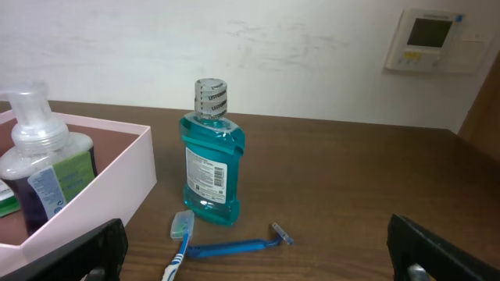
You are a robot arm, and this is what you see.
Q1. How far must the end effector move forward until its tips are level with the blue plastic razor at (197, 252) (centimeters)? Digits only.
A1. 12.2

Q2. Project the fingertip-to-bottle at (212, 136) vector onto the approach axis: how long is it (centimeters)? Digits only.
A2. 15.8

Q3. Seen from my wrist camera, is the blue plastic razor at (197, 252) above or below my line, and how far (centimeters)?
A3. down: 15.0

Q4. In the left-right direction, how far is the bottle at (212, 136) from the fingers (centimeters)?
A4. left: 3.6

